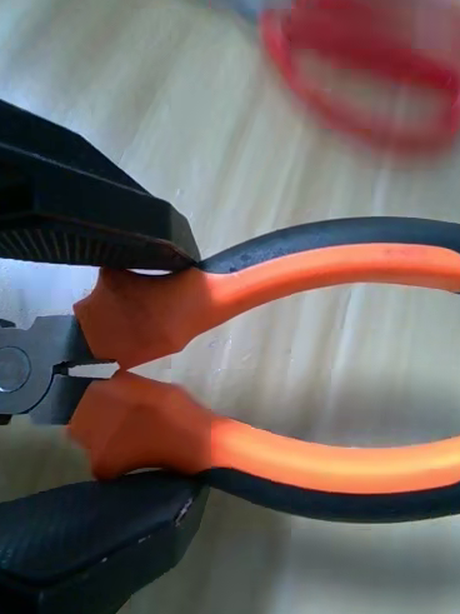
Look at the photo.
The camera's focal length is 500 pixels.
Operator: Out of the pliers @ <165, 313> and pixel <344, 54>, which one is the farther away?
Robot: Pixel <344, 54>.
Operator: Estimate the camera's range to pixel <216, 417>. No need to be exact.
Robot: 88 mm.
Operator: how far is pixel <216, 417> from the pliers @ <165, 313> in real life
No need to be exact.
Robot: 21 mm.
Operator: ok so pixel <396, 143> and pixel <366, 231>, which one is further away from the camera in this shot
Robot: Pixel <396, 143>.
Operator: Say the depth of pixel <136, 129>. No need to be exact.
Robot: 164 mm.
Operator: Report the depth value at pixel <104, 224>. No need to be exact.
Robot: 67 mm.
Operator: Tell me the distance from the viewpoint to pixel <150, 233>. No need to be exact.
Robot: 74 mm.
